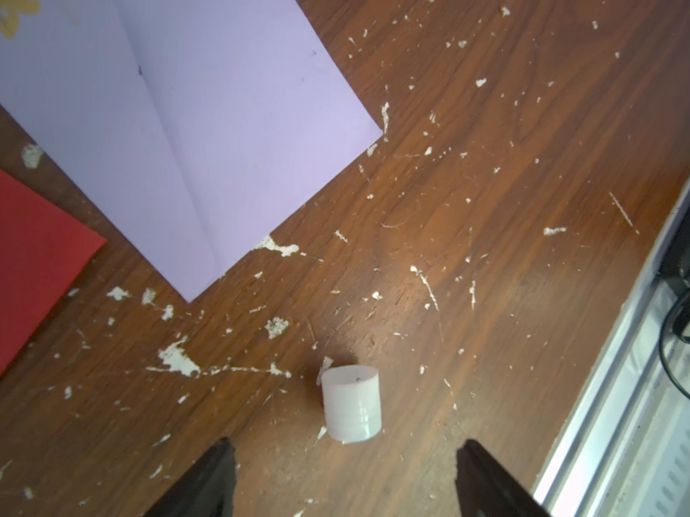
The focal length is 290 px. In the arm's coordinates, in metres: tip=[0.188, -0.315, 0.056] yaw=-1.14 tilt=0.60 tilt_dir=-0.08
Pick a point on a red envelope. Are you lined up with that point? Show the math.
Red envelope: at (11, 250)
Where the gripper would land if lowered vertically: (328, 418)
Offset right in the image ≈ -0.106 m
Offset up in the image ≈ 0.061 m
Image right, in the arm's axes = (cos(yaw), sin(yaw)) = (cos(-1.14), sin(-1.14)) = (0.418, -0.909)
Image up, in the arm's axes = (-sin(yaw), cos(yaw)) = (0.909, 0.418)
Move = offset right * image right + offset up * image up = -0.106 * (0.418, -0.909) + 0.061 * (0.909, 0.418) = (0.011, 0.122) m
New position = tip + move = (0.188, -0.315) + (0.011, 0.122) = (0.199, -0.193) m
Distance to move = sqrt(0.011^2 + 0.122^2) = 0.122 m
Lined up (within 0.02 m)? 0.122 >= 0.02, so no
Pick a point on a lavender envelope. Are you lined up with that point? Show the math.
Lavender envelope: at (195, 167)
Where the gripper would land if lowered vertically: (328, 418)
Offset right in the image ≈ -0.051 m
Offset up in the image ≈ 0.094 m
Image right, in the arm's axes = (cos(yaw), sin(yaw)) = (cos(-1.14), sin(-1.14)) = (0.418, -0.909)
Image up, in the arm's axes = (-sin(yaw), cos(yaw)) = (0.909, 0.418)
Move = offset right * image right + offset up * image up = -0.051 * (0.418, -0.909) + 0.094 * (0.909, 0.418) = (0.064, 0.086) m
New position = tip + move = (0.188, -0.315) + (0.064, 0.086) = (0.252, -0.229) m
Distance to move = sqrt(0.064^2 + 0.086^2) = 0.107 m
Lined up (within 0.02 m)? 0.107 >= 0.02, so no
